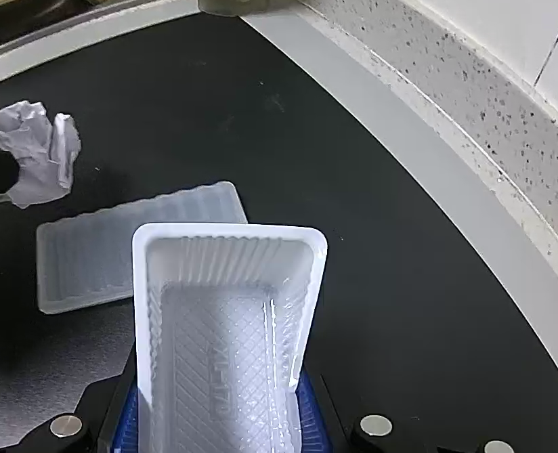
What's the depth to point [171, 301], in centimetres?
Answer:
12.1 cm
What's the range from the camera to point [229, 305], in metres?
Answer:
0.124 m
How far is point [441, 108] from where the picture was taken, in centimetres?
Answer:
28.9 cm
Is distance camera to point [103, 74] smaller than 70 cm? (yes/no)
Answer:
yes
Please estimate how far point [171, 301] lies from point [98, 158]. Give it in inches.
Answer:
5.9 in
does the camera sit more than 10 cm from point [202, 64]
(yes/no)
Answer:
yes
